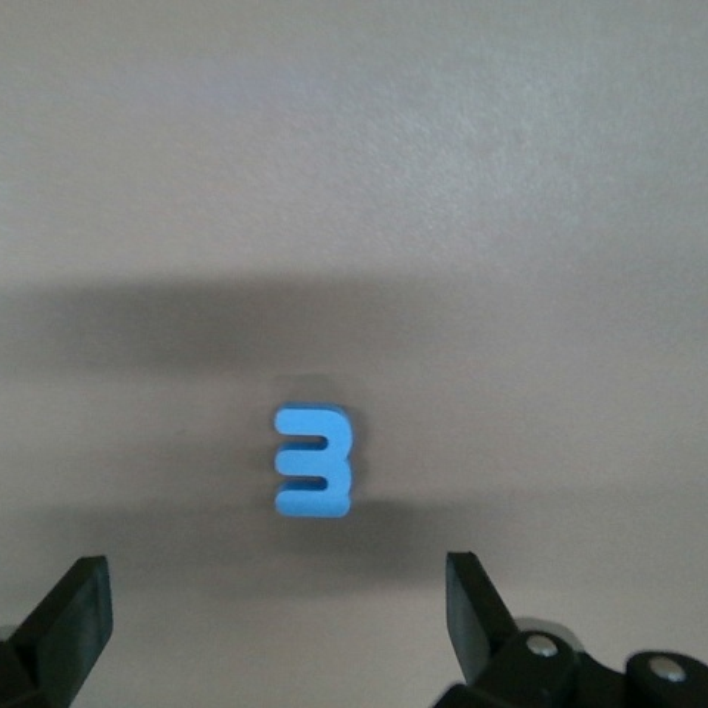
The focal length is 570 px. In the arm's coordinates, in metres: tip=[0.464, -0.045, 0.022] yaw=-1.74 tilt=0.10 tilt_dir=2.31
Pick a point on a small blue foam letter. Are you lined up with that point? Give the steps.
Small blue foam letter: at (322, 494)
Where the gripper would land: (290, 516)
Error right in the picture ≈ 0.011 m
Error up in the picture ≈ 0.011 m
Picture right, in the arm's axes = (cos(yaw), sin(yaw)) = (cos(-1.74), sin(-1.74)) = (-0.168, -0.986)
Picture up, in the arm's axes = (-sin(yaw), cos(yaw)) = (0.986, -0.168)
Move = error right × picture right + error up × picture up = 0.011 × (-0.168, -0.986) + 0.011 × (0.986, -0.168) = (0.009, -0.013) m
Goal = tip + move = (0.464, -0.045) + (0.009, -0.013) = (0.473, -0.058) m
Distance to move = √(0.009² + (-0.013)²) = 0.016 m
Lined up (within 0.02 m)? 0.016 < 0.02, so yes
